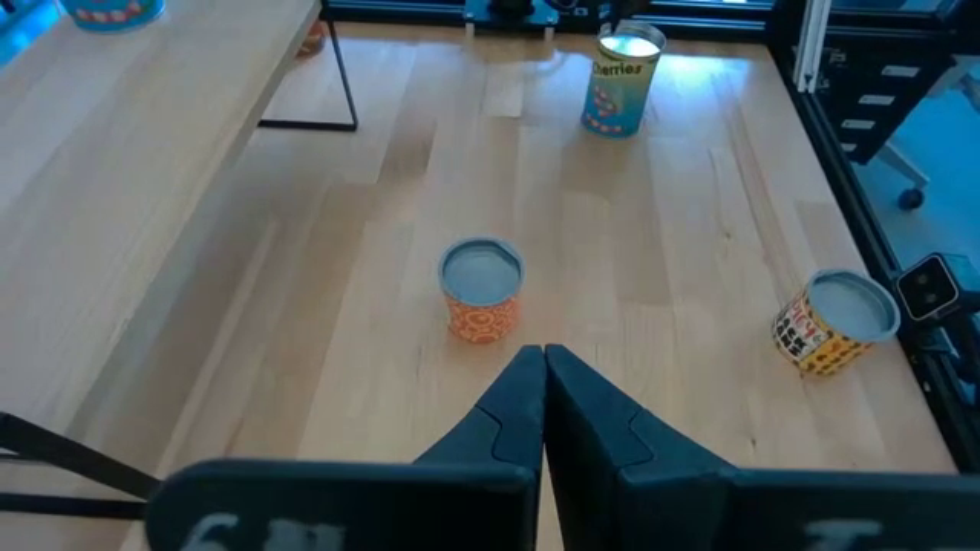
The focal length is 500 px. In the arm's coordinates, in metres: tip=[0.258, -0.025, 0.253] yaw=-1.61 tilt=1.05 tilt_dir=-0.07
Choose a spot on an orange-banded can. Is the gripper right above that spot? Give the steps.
Orange-banded can: at (481, 265)
Spot straight below the gripper: below the picture
Offset right in the picture ≈ -0.012 m
Offset up in the picture ≈ 0.203 m
Picture right, in the arm's axes = (cos(yaw), sin(yaw)) = (cos(-1.61), sin(-1.61)) = (-0.039, -0.999)
Picture up, in the arm's axes = (-sin(yaw), cos(yaw)) = (0.999, -0.039)
Move = offset right × picture right + offset up × picture up = -0.012 × (-0.039, -0.999) + 0.203 × (0.999, -0.039) = (0.203, 0.004) m
Goal = tip + move = (0.258, -0.025) + (0.203, 0.004) = (0.461, -0.021) m
Distance to move = √(0.203² + 0.004²) = 0.203 m
Lined up (within 0.02 m)? 0.203 ≥ 0.02, so no
